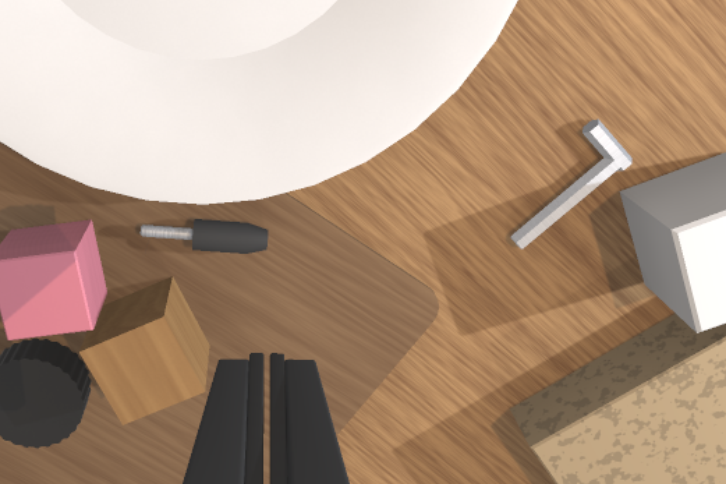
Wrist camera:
* **the block @ [48, 279]/the hex key @ [581, 186] closer to jaws:** The block
* **left or right from the jaws to the plate @ [194, 0]:** Left
* **required lateral move for the block @ [719, 240]:** Right
* **the plate @ [194, 0] along-axis offset from fingertips:** 0.166 m
* **the box @ [714, 421] horizontal side vs hand:** Right
* **lateral and vertical TCP move to the cap @ [35, 394]:** 0.083 m left and 0.107 m down
* **in-plane offset from the gripper's centerline to the spot at [562, 401]:** 0.108 m right and 0.116 m down
